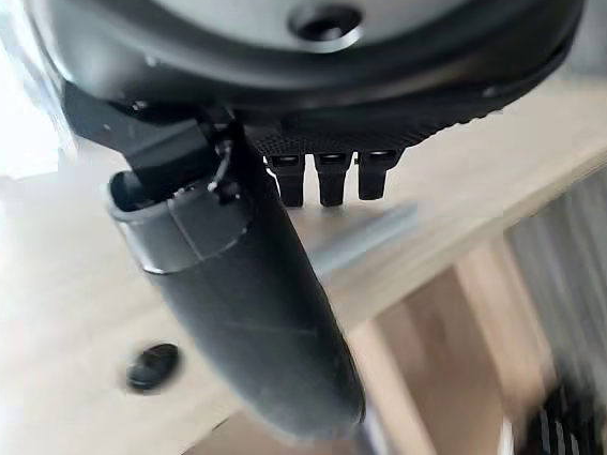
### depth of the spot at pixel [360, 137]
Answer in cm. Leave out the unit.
7.0

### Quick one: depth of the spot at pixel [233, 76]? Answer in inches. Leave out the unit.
1.8

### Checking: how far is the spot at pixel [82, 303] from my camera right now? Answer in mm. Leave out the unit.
113

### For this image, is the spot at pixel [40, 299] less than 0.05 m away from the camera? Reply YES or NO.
NO

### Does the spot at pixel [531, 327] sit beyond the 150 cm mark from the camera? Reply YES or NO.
NO

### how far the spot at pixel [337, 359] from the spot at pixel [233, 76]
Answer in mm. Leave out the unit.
64

